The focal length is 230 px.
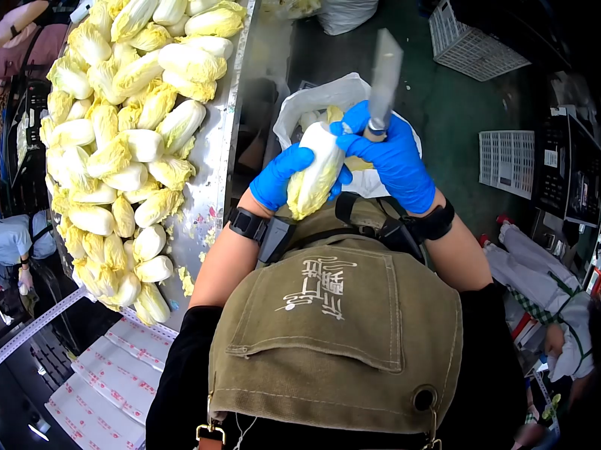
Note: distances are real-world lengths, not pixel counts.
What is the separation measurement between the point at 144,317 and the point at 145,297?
103 mm

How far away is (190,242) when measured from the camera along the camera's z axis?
573mm

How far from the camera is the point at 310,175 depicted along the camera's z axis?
26.8cm

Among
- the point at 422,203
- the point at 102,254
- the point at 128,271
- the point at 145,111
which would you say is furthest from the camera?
the point at 128,271

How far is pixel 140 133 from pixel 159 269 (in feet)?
1.233

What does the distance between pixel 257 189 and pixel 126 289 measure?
56.1 centimetres

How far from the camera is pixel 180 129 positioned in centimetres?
43.3

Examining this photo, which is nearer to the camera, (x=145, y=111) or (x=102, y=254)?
(x=145, y=111)

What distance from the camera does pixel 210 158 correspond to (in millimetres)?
504

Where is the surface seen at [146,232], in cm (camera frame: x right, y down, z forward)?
(-42.0, 2.1, 53.0)

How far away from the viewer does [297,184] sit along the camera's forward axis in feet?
0.947

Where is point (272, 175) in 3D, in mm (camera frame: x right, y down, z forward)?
(-34, -63, 284)

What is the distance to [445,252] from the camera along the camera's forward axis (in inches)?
10.08

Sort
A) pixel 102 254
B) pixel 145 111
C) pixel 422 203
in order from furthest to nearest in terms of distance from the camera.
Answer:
pixel 102 254, pixel 145 111, pixel 422 203

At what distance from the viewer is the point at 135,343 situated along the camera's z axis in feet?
3.060

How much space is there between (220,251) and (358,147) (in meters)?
0.236

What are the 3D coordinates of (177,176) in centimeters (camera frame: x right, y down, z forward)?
(-27.4, -11.0, 45.8)

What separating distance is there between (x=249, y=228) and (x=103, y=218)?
450mm

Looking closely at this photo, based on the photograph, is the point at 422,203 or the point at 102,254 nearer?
the point at 422,203

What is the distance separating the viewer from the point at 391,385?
0.417ft

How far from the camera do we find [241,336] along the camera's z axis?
16.4 centimetres

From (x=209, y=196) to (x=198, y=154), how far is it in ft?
0.351
